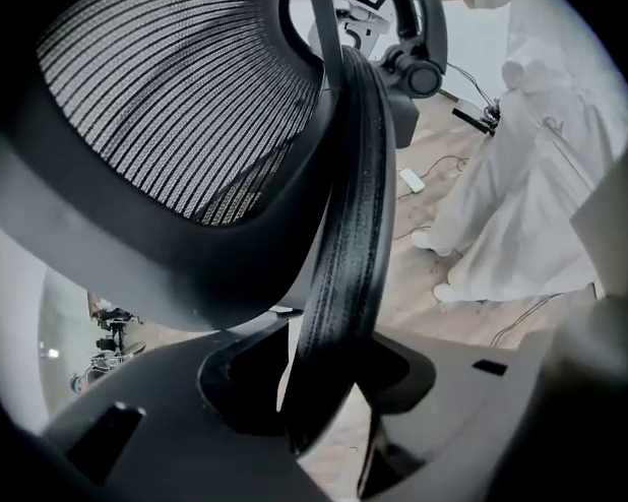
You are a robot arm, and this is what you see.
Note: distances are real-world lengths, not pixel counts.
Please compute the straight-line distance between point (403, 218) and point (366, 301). approximately 105.0 cm
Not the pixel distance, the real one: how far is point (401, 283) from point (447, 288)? approximately 26.5 cm
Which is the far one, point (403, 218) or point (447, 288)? point (403, 218)
